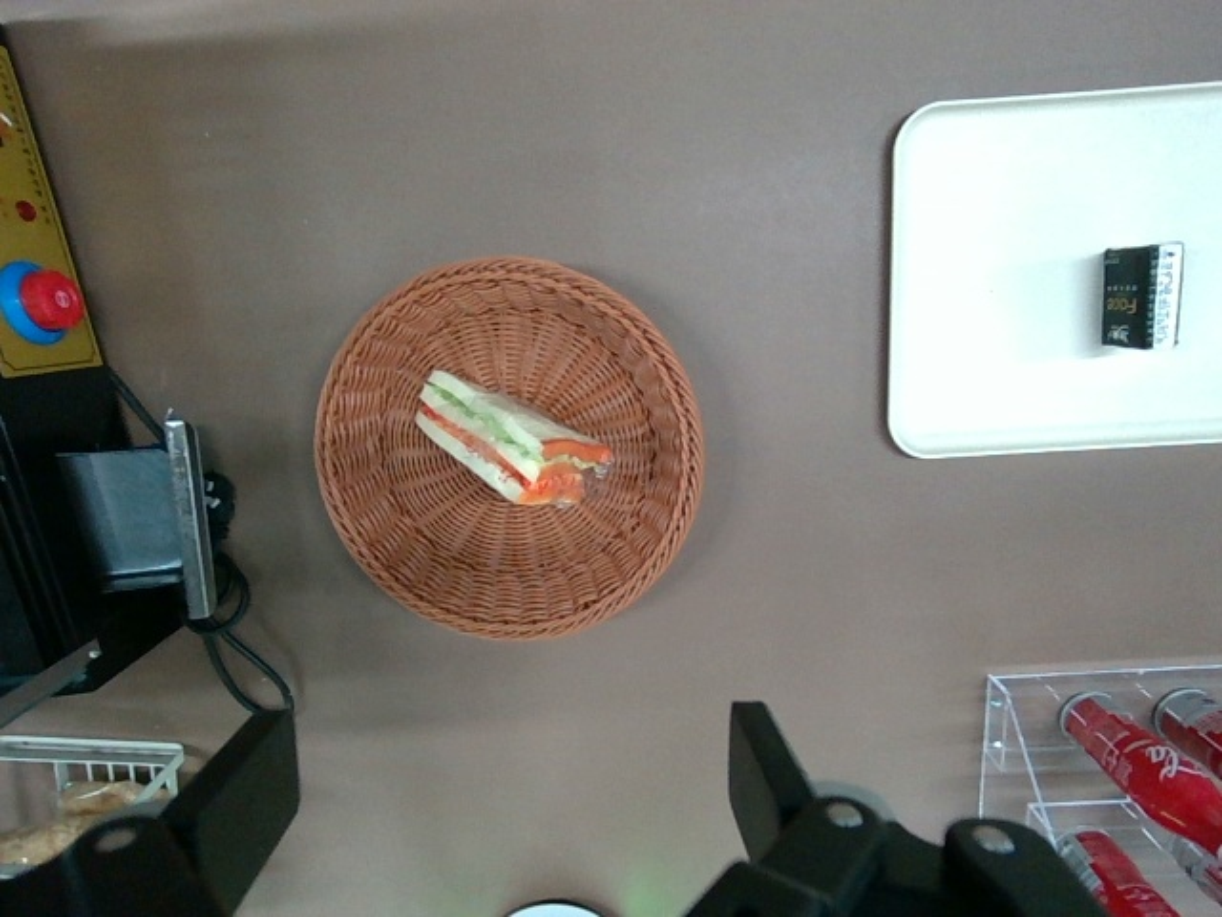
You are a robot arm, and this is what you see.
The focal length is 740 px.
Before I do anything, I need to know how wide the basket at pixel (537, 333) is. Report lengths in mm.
293 mm.
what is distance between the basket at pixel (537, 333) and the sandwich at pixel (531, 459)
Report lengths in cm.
13.9 cm.
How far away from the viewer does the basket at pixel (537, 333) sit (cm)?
57.9 cm.
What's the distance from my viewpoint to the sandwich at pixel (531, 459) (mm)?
482 mm.
